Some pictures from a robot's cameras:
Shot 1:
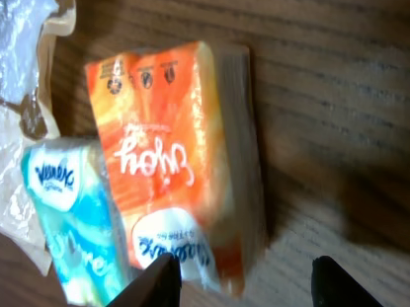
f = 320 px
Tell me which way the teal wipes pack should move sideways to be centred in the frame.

right

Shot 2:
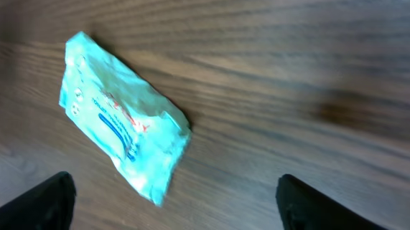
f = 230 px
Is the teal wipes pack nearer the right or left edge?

left

